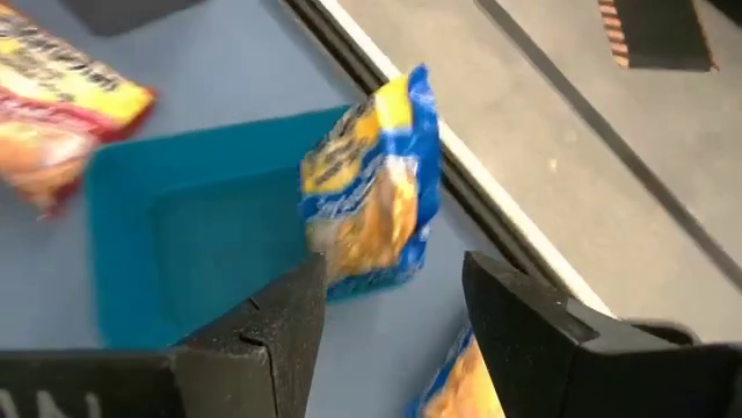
Question: Under 6 cm from my fingertips to the blue-and-yellow noodle packet?
Answer: no

Question: Is the gripper currently to the right of the blue bin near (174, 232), so that it must move left?
Answer: yes

Question: Would the gripper still be short of the blue bin after advancing 40 cm in the direction it points?
Answer: no

